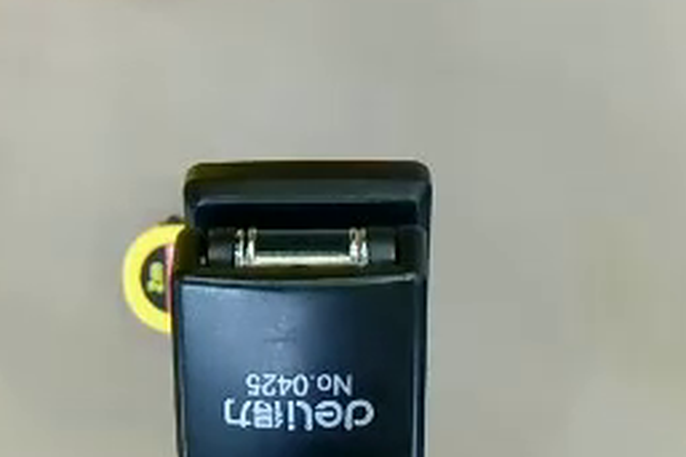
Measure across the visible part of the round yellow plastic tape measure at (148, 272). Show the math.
Actual span ~ 5.2 cm
Opposite edges: (143, 322), (153, 226)
Apparent span = sqrt((153 - 143)**2 + (322 - 226)**2) = 97 px
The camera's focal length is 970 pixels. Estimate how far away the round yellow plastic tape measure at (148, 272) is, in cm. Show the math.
Depth = focal length * actual span / apparent span = 970 * 5.2 / 97 = 52.0 cm
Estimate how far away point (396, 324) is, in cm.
9.7
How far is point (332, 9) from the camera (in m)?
0.48
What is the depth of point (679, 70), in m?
0.47
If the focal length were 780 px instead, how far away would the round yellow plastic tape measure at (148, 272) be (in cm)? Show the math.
Depth = focal length * actual span / apparent span = 780 * 5.2 / 97 = 41.8 cm
